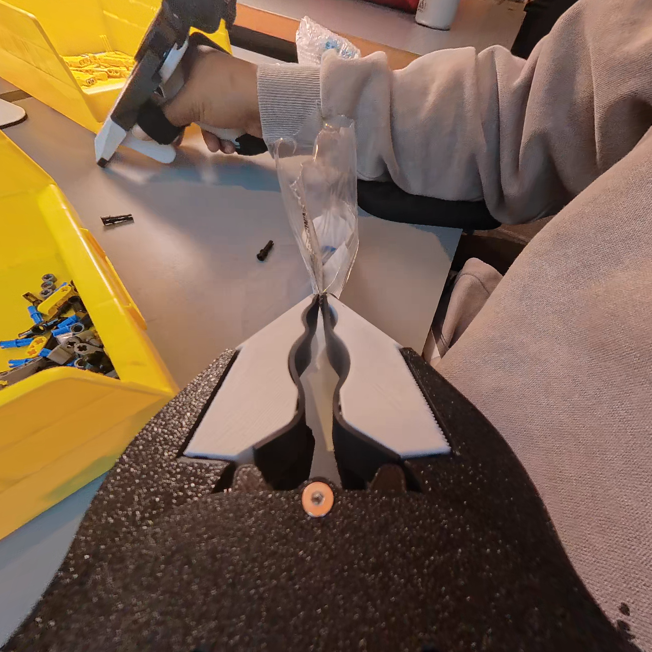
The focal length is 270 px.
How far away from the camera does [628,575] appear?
86 millimetres

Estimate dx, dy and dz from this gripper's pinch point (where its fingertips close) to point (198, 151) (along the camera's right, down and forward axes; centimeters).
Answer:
(-15.9, -20.2, 18.7)

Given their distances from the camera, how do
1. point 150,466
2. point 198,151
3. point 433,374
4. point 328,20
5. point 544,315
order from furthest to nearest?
point 328,20
point 198,151
point 544,315
point 433,374
point 150,466

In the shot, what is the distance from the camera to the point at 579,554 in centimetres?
9.5

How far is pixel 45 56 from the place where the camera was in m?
0.266

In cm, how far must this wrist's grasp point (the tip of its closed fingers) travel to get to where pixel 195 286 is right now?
12.8

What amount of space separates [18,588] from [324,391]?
16.4cm

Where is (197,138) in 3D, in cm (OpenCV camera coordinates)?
(-16.7, -24.3, 35.5)

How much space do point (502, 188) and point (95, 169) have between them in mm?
425

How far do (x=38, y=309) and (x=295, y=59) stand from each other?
0.694 meters

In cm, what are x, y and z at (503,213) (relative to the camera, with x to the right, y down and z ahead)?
(19.0, -12.1, 29.4)

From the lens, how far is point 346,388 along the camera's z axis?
0.081m

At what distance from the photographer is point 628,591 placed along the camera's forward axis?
85mm

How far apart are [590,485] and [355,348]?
0.326 ft

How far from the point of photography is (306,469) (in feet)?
0.520

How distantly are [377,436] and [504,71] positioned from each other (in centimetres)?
32.8

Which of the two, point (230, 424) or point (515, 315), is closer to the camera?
point (230, 424)

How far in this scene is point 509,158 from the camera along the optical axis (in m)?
0.249

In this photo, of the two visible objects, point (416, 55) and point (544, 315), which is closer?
point (544, 315)

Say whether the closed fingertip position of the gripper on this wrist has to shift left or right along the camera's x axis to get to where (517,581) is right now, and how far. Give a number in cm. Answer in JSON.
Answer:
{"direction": "right", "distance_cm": 3.0}

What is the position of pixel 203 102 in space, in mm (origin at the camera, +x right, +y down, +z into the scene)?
(-115, -210, 257)

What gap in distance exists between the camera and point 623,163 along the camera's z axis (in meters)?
0.147

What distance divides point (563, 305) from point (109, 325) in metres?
0.228

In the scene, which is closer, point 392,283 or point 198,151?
point 392,283

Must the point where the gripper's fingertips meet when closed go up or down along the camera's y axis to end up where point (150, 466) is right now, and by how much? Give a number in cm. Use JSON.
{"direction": "down", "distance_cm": 4.6}

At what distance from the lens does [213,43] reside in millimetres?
253

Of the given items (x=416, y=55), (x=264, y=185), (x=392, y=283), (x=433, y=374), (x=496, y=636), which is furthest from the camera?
(x=416, y=55)
